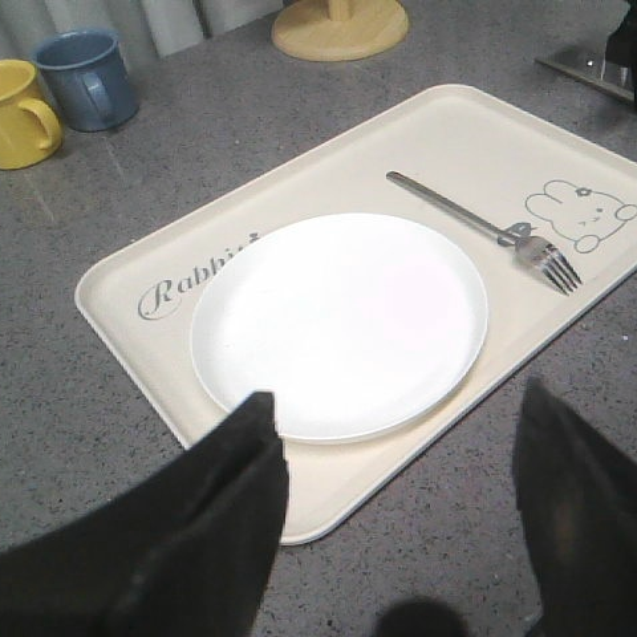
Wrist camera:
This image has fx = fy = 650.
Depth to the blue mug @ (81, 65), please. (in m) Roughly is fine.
0.56 metres
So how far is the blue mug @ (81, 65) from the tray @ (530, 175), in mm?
388 millimetres
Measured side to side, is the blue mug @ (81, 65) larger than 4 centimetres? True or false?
true
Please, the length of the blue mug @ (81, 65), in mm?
93 millimetres
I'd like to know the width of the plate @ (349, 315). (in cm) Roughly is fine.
18 centimetres
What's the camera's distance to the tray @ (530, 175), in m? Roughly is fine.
0.51 metres
